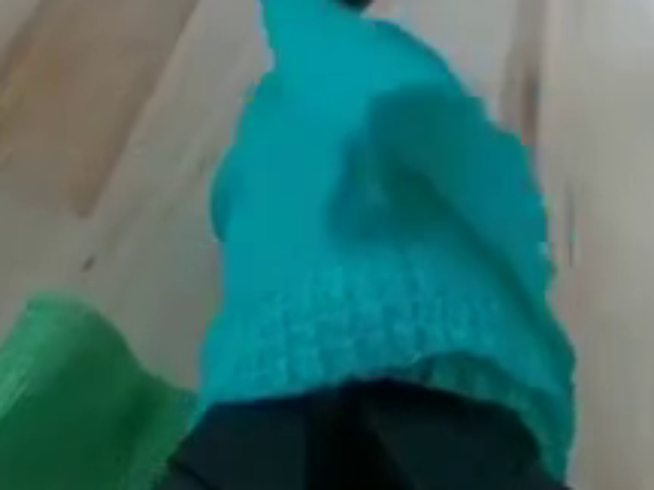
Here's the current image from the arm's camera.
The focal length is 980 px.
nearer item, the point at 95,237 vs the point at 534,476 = The point at 534,476.
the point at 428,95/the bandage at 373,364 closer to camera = The bandage at 373,364.
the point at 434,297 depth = 9.4 cm.
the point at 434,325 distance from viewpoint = 9.1 cm.
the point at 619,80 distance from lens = 27.9 cm.
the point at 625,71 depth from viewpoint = 28.3 cm.
